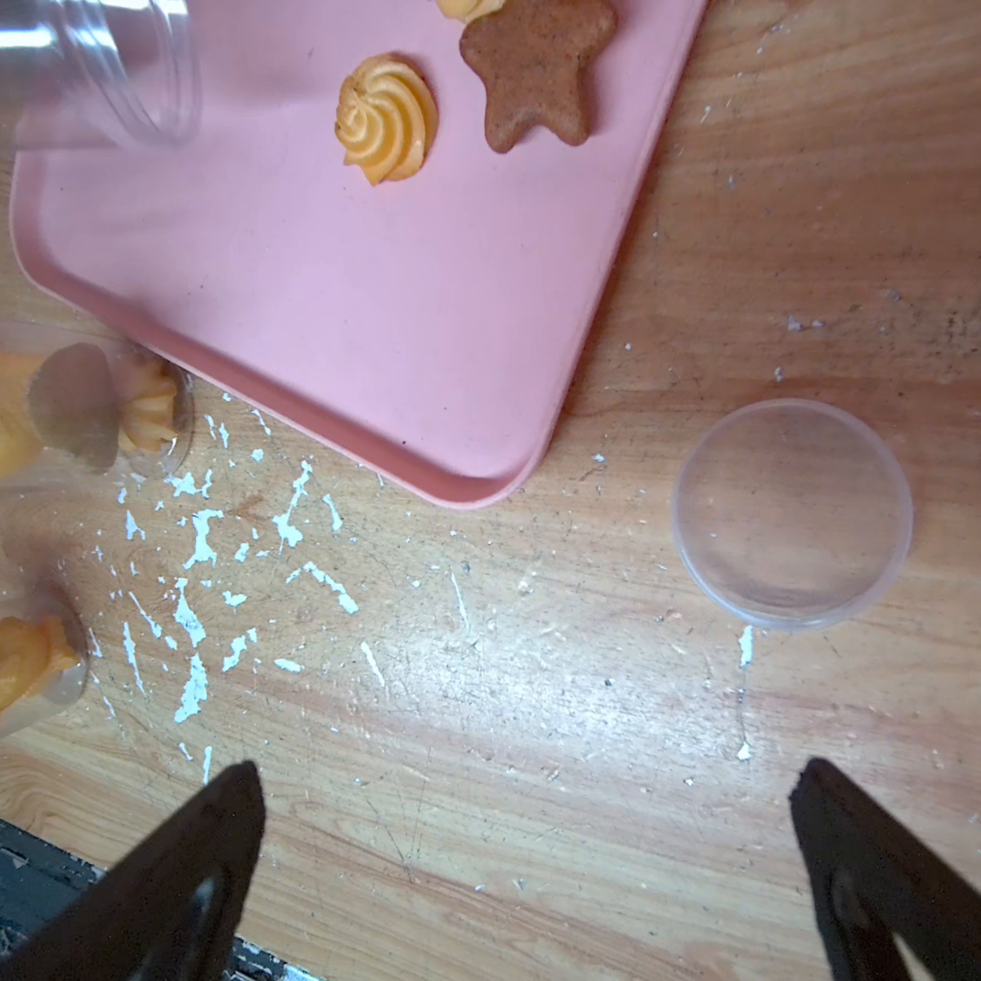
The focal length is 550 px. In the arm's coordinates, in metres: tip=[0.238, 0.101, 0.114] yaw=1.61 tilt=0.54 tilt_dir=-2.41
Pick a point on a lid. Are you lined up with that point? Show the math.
Lid: at (793, 512)
Spot straight below the gripper: (638, 621)
Gap right in the picture ≈ 0.046 m
Gap up in the picture ≈ 0.037 m
Picture right, in the arm's axes = (cos(yaw), sin(yaw)) = (cos(1.61), sin(1.61)) = (-0.039, 0.999)
Picture up, in the arm's axes = (-sin(yaw), cos(yaw)) = (-0.999, -0.039)
Move = gap right × picture right + gap up × picture up = 0.046 × (-0.039, 0.999) + 0.037 × (-0.999, -0.039) = (-0.039, 0.045) m
Target = tip + move = (0.238, 0.101) + (-0.039, 0.045) = (0.199, 0.146) m
Length of the move = √((-0.039)² + 0.045²) = 0.060 m
Lined up (within 0.02 m)? 0.060 ≥ 0.02, so no
